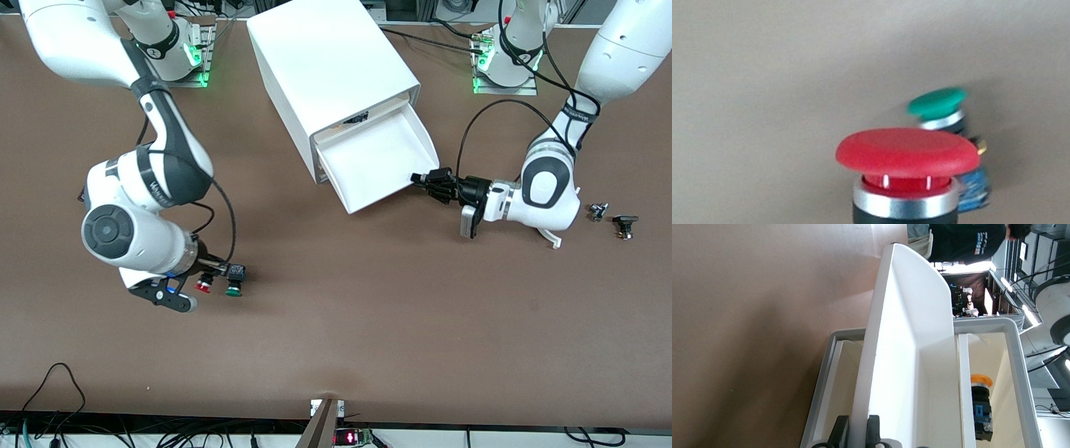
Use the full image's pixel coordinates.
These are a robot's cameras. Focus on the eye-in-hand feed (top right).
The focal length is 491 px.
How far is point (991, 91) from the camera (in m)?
0.328
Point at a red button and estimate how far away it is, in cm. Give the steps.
Location: (907, 157)
Opposite edges: (838, 161), (979, 161)
Size in the image = 979 - 838 = 141 px
Actual size ≈ 3.9 cm
Depth = focal length · actual size / size in the image = 491 · 3.9 / 141 = 13.6 cm
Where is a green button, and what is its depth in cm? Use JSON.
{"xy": [939, 104], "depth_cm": 30.3}
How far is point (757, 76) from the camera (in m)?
0.331
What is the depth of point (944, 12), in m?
0.317
